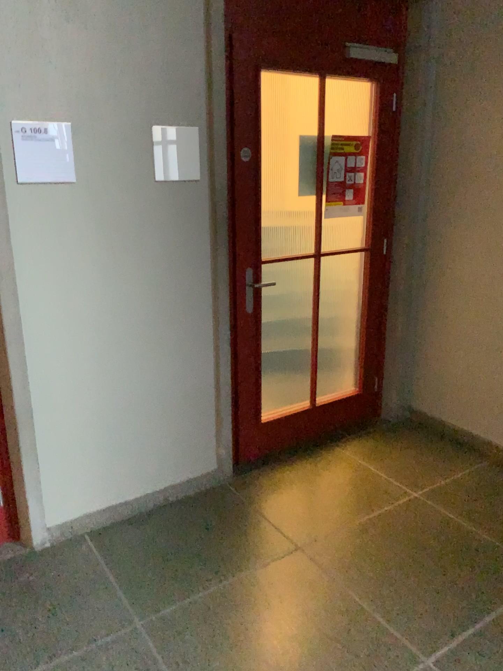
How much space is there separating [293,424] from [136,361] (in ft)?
3.57

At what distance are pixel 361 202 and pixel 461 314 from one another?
2.80 feet

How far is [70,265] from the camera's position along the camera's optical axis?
2205 mm

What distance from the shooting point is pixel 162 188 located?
92.3 inches

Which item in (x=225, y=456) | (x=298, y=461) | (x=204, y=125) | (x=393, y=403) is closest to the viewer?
(x=204, y=125)

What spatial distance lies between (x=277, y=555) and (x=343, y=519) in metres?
0.39

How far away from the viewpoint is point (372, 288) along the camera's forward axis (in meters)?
3.32

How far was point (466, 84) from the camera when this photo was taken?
9.51ft

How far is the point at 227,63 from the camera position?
2424 millimetres

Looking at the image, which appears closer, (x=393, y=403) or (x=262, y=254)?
(x=262, y=254)

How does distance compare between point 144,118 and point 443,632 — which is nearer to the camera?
point 443,632

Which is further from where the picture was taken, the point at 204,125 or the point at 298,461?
the point at 298,461

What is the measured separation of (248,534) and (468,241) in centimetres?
192

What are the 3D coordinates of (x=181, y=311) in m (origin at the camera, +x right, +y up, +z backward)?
(-0.32, 0.07, -2.53)

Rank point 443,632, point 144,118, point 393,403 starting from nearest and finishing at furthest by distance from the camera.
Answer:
point 443,632 → point 144,118 → point 393,403

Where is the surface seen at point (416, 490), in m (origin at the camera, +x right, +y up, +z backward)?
(0.82, -0.80, -2.76)

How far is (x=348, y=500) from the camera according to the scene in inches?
106

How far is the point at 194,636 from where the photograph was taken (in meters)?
1.92

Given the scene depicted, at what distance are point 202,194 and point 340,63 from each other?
1053mm

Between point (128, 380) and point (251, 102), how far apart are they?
137cm

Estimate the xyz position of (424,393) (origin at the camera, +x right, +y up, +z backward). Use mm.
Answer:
(1090, -407, -3482)

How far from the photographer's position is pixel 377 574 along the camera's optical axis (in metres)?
2.20

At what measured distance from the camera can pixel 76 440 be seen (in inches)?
93.7
